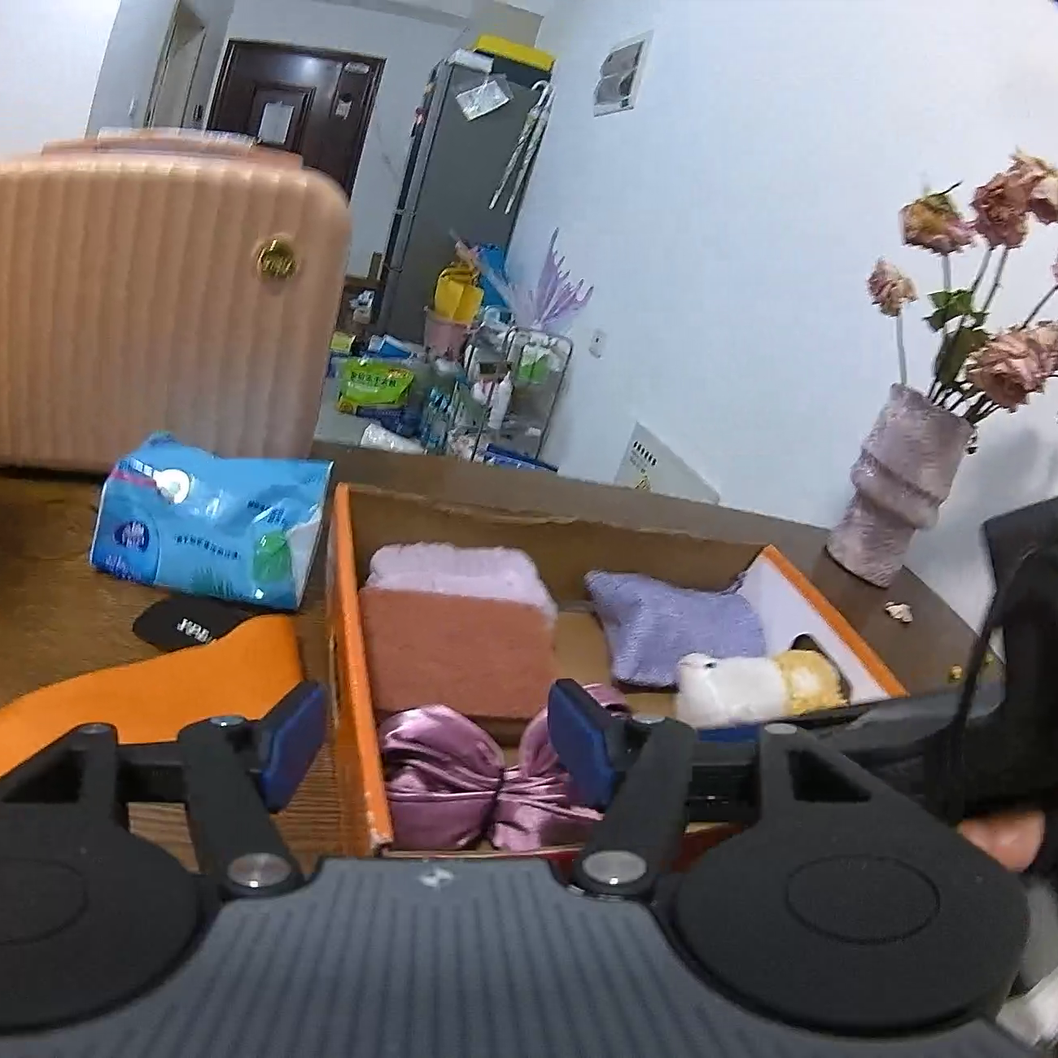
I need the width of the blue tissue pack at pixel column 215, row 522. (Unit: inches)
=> 3.1
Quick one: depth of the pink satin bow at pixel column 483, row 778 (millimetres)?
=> 226
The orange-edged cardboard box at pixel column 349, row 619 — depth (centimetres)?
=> 23.5
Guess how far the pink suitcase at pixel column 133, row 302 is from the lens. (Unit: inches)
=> 13.2
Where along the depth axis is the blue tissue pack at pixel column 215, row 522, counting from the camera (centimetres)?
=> 31.4
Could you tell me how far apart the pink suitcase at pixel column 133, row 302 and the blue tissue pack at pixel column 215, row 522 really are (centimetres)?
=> 16.4
